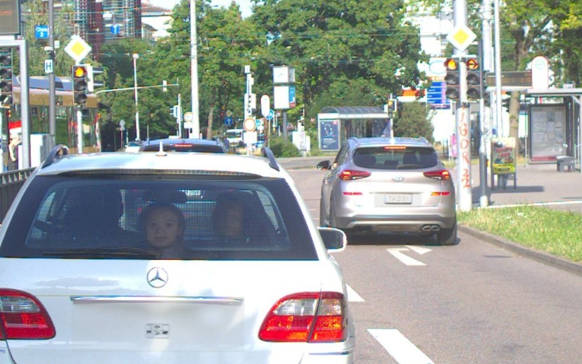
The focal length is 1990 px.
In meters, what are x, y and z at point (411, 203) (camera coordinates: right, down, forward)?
(1.77, 0.31, 29.41)

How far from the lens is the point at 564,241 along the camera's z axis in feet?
92.5

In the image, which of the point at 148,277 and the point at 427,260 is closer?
the point at 148,277

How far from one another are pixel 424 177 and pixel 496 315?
37.7 ft

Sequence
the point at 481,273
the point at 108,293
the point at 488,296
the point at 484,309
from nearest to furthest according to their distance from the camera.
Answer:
the point at 108,293, the point at 484,309, the point at 488,296, the point at 481,273

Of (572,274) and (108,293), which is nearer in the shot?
(108,293)

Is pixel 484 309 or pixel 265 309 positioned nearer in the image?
pixel 265 309

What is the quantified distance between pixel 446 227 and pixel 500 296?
383 inches

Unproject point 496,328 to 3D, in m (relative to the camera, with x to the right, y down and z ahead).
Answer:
(1.72, 1.22, 16.73)

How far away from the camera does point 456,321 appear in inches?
684

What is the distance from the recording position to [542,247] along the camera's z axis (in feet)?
91.1

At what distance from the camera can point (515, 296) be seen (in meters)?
20.1

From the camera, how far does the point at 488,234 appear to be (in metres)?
32.8

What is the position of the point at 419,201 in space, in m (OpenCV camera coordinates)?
(1.89, 0.29, 29.39)

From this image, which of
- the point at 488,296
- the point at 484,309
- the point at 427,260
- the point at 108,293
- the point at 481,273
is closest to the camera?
the point at 108,293

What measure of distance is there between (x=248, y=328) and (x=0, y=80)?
33810 millimetres

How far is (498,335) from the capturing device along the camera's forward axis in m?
16.2

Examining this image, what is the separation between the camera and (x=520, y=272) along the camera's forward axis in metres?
24.1

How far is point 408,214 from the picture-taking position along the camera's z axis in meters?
29.4

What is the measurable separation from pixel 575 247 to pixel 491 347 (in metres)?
11.3

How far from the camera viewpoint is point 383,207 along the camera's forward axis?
2940 cm

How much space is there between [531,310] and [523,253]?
376 inches

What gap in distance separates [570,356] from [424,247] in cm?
1439
